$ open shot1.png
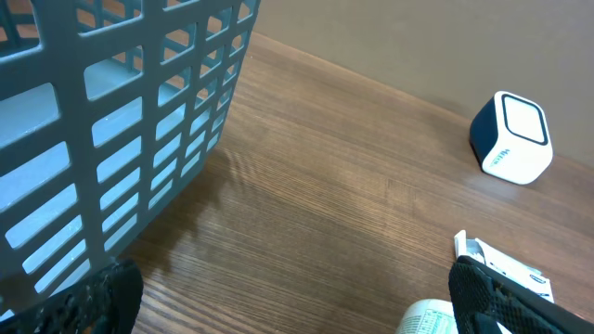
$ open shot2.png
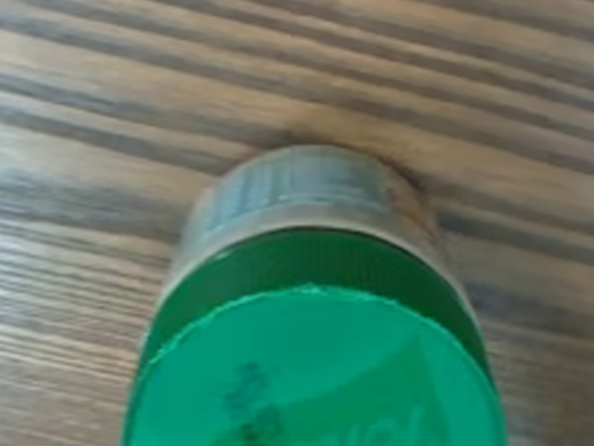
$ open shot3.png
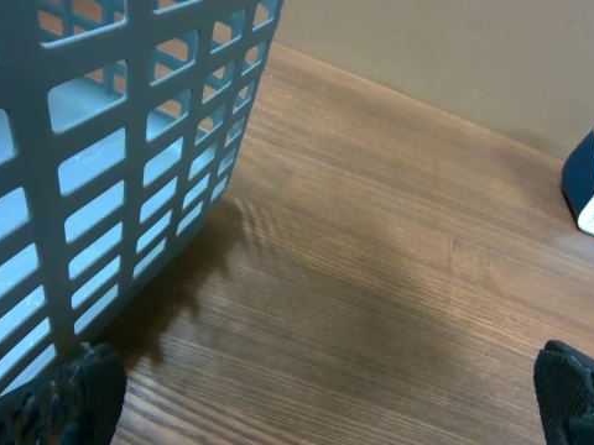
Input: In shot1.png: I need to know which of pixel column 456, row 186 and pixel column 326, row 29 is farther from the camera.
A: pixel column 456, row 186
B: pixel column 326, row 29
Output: B
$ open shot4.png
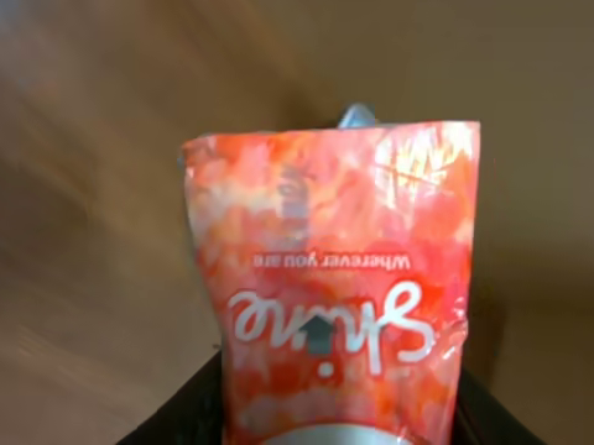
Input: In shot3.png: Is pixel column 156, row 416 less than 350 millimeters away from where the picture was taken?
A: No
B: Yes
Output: B
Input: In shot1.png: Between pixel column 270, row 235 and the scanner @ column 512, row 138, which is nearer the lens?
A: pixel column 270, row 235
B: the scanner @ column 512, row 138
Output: A
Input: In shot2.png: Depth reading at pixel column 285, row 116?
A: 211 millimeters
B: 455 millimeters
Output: A
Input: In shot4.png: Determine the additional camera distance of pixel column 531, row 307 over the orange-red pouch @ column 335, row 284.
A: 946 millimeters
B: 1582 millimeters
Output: A
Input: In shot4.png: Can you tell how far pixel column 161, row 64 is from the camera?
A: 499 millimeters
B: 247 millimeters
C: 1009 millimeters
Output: A
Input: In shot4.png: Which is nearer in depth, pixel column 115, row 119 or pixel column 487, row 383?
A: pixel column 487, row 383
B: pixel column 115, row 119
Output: B
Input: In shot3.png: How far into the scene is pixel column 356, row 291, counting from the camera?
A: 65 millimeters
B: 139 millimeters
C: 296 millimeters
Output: C
